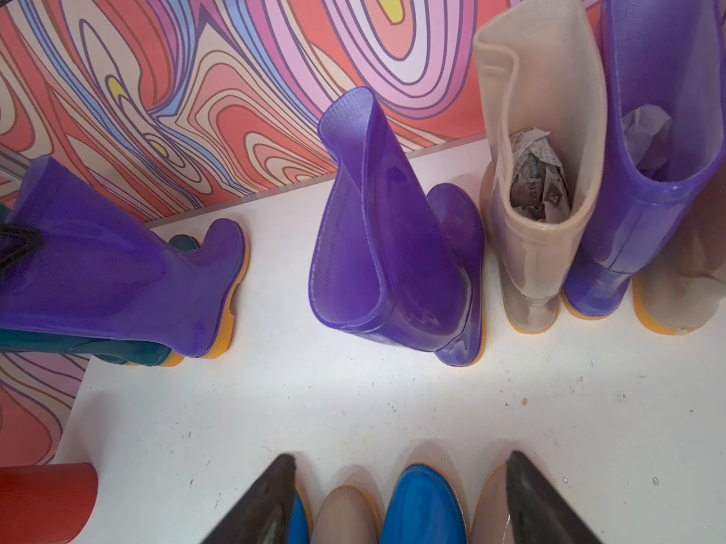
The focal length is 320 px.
If this photo were flipped left to right, would the purple rain boot at (400, 244) appear to the right or left of the beige rubber boot at (537, 56)?
right
After rotating the image 180 degrees, would the purple rain boot at (400, 244) be shown higher than the beige rubber boot at (537, 56)?
yes
To narrow the gap between the purple rain boot at (400, 244) and the beige rubber boot at (537, 56) by nudging only the beige rubber boot at (537, 56), which side of the beige rubber boot at (537, 56) do you touch, left or right, in the camera's view?
right
